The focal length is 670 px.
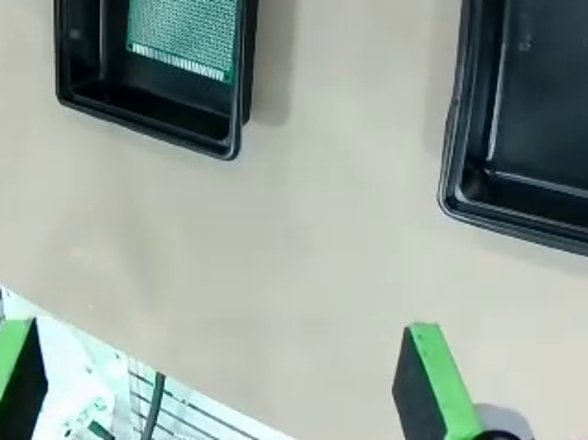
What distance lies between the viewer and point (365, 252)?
0.342m

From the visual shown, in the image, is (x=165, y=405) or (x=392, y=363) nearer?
(x=392, y=363)

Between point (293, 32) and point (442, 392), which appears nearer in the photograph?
point (442, 392)

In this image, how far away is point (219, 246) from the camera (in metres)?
0.395

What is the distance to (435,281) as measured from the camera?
32.6 cm

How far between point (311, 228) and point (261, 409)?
0.143m

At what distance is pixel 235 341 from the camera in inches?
16.35

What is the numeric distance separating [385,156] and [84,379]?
561 millimetres

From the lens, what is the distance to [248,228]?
0.378 m

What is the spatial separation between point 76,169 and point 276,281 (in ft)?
0.557

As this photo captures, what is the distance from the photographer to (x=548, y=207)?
0.857 ft

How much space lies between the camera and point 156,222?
0.417m

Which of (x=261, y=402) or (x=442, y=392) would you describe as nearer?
(x=442, y=392)

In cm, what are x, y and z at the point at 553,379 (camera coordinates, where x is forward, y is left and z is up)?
(30.9, -13.1, -8.1)

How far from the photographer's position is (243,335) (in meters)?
0.411

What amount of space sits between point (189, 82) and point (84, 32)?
76 mm

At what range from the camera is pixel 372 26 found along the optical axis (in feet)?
0.970

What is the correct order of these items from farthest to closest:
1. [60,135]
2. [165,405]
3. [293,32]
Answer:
[165,405]
[60,135]
[293,32]

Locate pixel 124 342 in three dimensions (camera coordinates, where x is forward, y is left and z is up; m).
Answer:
(0.482, 0.125, -0.094)

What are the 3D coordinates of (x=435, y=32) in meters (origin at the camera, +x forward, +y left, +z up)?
(0.281, -0.064, 0.082)

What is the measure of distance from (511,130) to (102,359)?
59.1cm

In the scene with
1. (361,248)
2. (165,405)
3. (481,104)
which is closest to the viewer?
(481,104)

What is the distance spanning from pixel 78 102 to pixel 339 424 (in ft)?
0.827
